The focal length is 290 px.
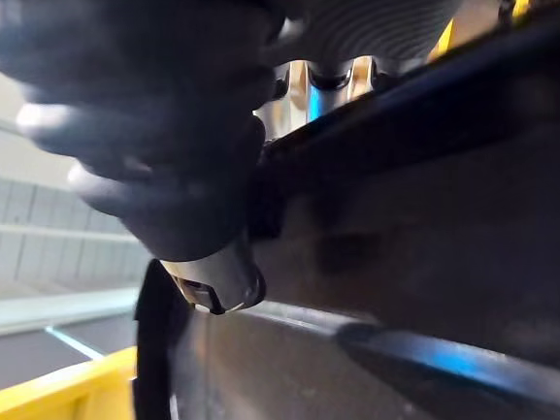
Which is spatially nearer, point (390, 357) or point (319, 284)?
point (390, 357)

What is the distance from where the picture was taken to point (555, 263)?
79 millimetres

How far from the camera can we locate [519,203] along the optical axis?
0.307 feet

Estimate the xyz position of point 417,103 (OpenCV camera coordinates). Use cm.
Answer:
(4.8, -3.7, 10.4)

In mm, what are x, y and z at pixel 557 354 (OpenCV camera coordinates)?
(74, 39, 75)

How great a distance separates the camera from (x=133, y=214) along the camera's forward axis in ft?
0.195

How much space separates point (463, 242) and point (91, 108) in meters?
0.112

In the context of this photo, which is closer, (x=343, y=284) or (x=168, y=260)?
(x=168, y=260)

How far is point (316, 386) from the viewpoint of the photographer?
0.401 feet

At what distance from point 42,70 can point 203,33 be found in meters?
0.023

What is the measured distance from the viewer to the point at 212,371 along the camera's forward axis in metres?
0.170

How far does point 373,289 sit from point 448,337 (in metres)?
0.030

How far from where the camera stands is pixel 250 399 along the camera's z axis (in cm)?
14.7

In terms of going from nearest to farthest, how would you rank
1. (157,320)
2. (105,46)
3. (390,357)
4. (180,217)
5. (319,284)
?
(105,46)
(180,217)
(390,357)
(319,284)
(157,320)

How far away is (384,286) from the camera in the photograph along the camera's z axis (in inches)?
4.46

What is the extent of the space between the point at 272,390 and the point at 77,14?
0.151 meters

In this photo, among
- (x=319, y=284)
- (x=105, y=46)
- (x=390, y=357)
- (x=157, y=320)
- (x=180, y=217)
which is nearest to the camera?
(x=105, y=46)

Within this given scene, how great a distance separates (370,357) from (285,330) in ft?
0.134

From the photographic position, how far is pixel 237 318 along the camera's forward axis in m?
0.162

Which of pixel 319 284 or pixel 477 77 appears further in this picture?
pixel 319 284

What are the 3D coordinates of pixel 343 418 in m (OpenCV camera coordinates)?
(0.026, 0.084, 0.114)

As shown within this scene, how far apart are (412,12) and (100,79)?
0.061 m

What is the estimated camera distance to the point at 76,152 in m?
0.052
